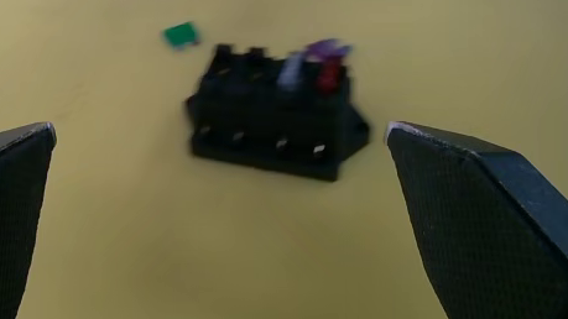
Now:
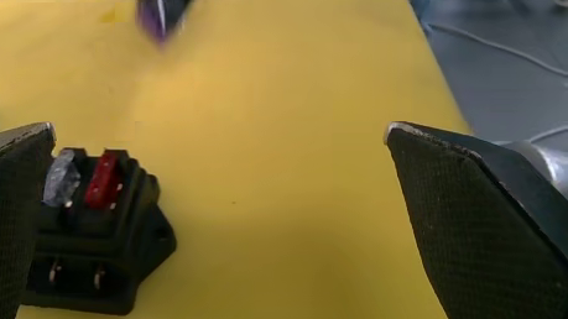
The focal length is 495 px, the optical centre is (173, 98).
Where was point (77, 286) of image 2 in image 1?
[294, 156]
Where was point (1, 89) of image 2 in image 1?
[202, 11]
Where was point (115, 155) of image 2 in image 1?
[335, 57]
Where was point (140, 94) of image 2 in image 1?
[327, 22]
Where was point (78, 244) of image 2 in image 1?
[307, 120]
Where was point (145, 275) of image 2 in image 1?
[349, 155]
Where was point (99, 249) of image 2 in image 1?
[323, 125]
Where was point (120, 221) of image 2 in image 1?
[341, 107]
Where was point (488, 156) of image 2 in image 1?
on the gripper
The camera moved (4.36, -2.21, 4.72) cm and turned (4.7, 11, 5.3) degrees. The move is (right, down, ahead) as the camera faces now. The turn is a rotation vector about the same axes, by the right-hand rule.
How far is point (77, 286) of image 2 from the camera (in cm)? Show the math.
Same point in image 1: (294, 156)
Lens distortion: small
Without the rotation = (294, 156) rotated by (-4.7, -11, -5.3) degrees = (204, 188)
Parallax in x = 204 - 77 = 127 px
Pixels from centre = 204 - 173 = 31 px
Depth = (focal length · move right - pixels from centre · move ahead) / parallax = (495 · 4.36 - 31 · 4.72) / 127 = (2158.2 - 146.32) / 127 = 2011.88 / 127 = 15.8 cm
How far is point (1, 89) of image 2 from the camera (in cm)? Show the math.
Same point in image 1: (202, 11)
Lens distortion: small
Without the rotation = (202, 11) rotated by (-4.7, -11, -5.3) degrees = (101, 54)
Parallax in x = 101 - 1 = 100 px
Pixels from centre = 101 - 173 = -72 px
Depth = (focal length · move right - pixels from centre · move ahead) / parallax = (495 · 4.36 - (-72) · 4.72) / 100 = (2158.2 - (-339.84)) / 100 = 2498.04 / 100 = 25.0 cm
